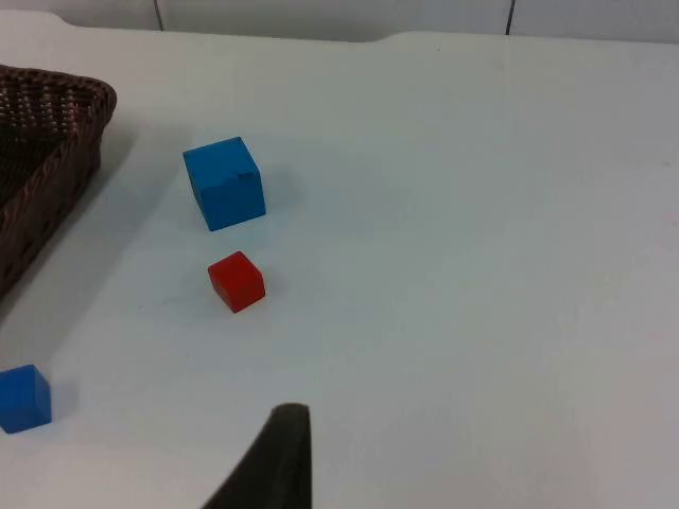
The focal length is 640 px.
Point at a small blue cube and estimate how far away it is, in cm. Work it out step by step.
Location: (223, 170)
Endpoints: (214, 143), (238, 221)
Size in the image = √((238 − 214)² + (221 − 143)²) = 82 px
Actual size ≈ 6.5 cm
Depth = focal length × actual size / size in the image = 640 × 6.5 / 82 = 50.7 cm
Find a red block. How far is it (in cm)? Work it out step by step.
Location: (237, 280)
Endpoints: (224, 258), (251, 304)
Size in the image = √((251 − 224)² + (304 − 258)²) = 53 px
Actual size ≈ 3.9 cm
Depth = focal length × actual size / size in the image = 640 × 3.9 / 53 = 47.1 cm
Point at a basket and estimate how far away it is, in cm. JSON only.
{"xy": [55, 113], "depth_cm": 57.5}
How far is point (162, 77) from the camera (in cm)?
67.8
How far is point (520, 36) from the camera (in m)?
0.716
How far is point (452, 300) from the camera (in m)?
0.480
